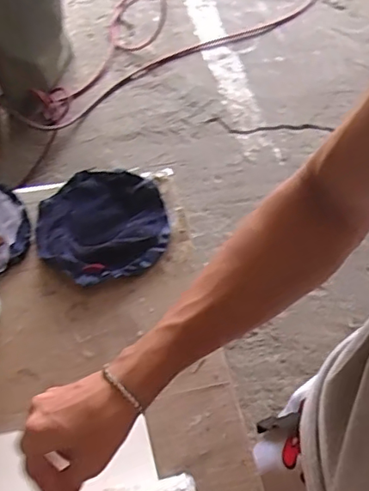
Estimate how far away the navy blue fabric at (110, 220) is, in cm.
61.5
